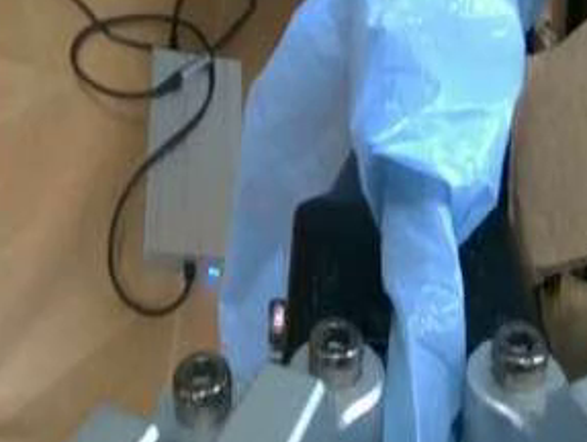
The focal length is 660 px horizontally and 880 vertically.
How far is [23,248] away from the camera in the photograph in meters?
0.864

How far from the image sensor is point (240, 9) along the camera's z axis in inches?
43.18

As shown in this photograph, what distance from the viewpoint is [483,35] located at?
4.02 inches

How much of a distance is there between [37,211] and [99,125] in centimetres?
12.8

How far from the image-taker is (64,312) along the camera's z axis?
0.850 meters

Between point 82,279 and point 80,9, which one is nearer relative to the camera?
point 82,279

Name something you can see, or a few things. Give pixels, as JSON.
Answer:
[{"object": "light-blue bag", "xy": [432, 33]}]

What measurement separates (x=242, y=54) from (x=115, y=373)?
430mm

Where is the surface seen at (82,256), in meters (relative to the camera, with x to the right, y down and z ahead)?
(-0.272, 0.034, 0.880)

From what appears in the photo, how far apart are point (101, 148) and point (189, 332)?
235 mm

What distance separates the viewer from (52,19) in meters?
0.992

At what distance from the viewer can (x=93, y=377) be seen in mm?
831

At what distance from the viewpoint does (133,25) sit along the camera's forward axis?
1.027m

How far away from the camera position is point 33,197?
89.1cm

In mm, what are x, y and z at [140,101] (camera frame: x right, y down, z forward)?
(-224, -132, 982)

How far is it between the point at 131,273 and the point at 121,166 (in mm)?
122
